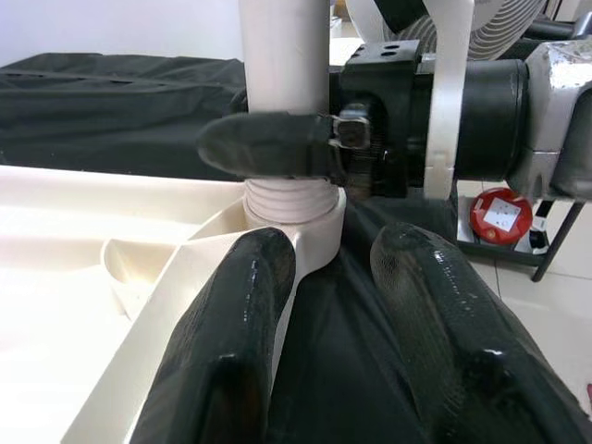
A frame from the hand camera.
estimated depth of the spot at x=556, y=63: 12 cm
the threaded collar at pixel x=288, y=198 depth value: 18 cm
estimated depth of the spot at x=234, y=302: 6 cm
